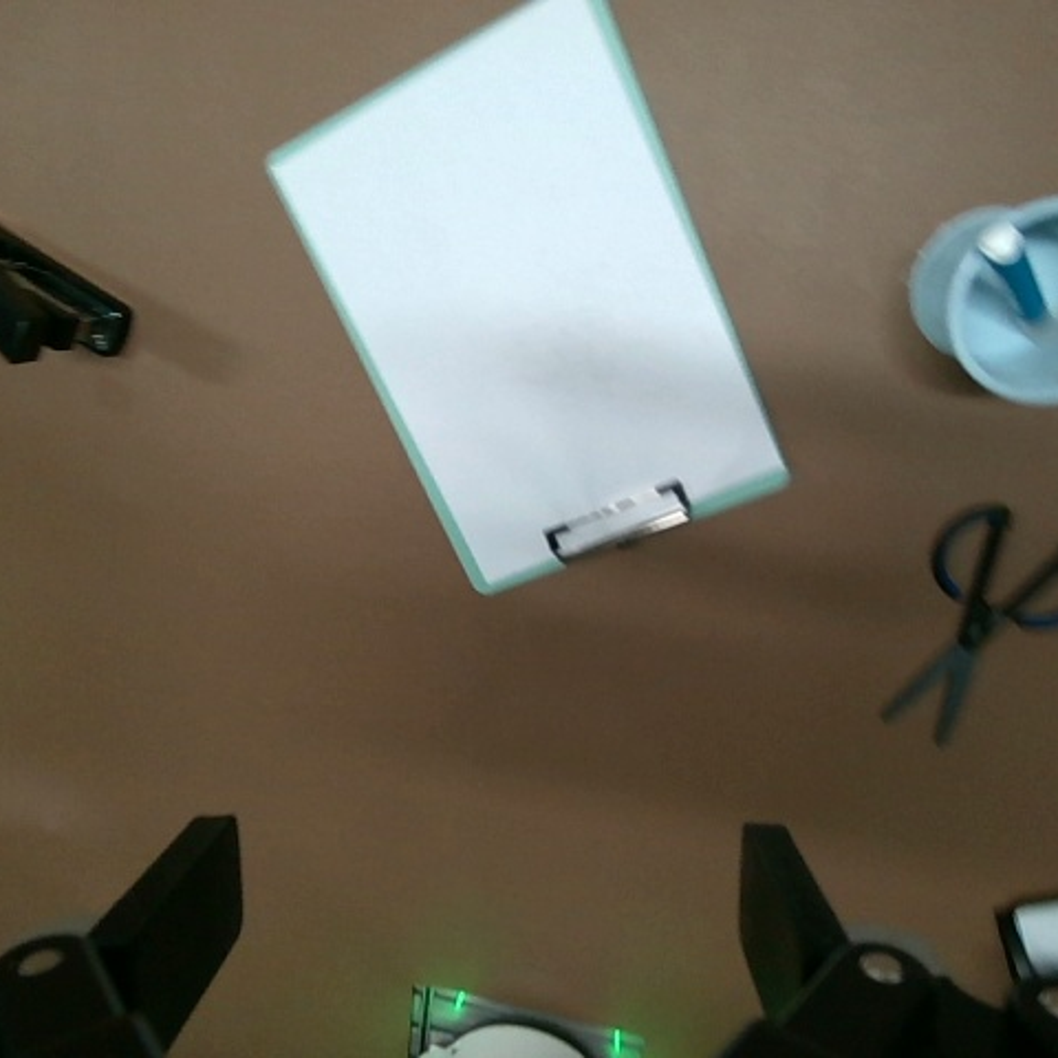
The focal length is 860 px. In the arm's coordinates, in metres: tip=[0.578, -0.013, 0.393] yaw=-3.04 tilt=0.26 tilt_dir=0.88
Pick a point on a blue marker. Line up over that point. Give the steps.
Blue marker: at (1012, 274)
Going straight down, the gripper lands at: (648, 444)
Offset right in the picture ≈ 0.171 m
Offset up in the picture ≈ 0.101 m
Picture right, in the arm's axes = (cos(yaw), sin(yaw)) = (cos(-3.04), sin(-3.04)) = (-0.995, -0.101)
Picture up, in the arm's axes = (-sin(yaw), cos(yaw)) = (0.101, -0.995)
Move = offset right · picture right + offset up · picture up = 0.171 · (-0.995, -0.101) + 0.101 · (0.101, -0.995) = (-0.160, -0.118) m
Goal = tip + move = (0.578, -0.013) + (-0.160, -0.118) = (0.418, -0.131) m
Distance to move = √((-0.160)² + (-0.118)²) = 0.199 m
Lined up before moving (within 0.02 m)? 0.199 ≥ 0.02, so no
